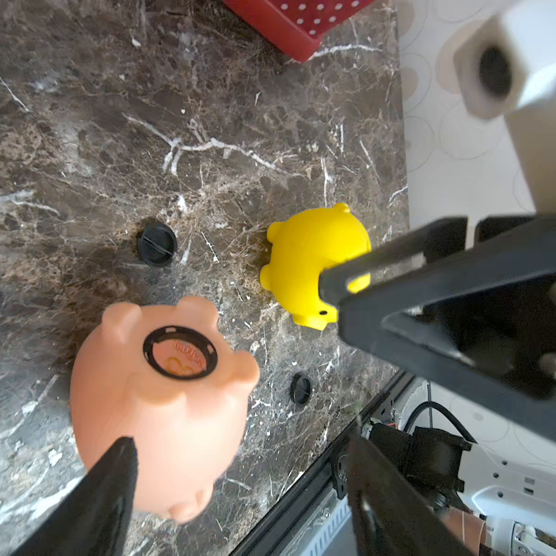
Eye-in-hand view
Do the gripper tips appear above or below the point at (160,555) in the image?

Above

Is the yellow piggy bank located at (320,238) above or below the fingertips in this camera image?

Above

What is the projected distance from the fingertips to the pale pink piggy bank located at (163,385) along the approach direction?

5.4 cm

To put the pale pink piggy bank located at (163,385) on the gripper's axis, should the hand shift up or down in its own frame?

Down

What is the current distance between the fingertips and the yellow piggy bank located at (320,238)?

22.8 cm

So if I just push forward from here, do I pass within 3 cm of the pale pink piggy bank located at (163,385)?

No

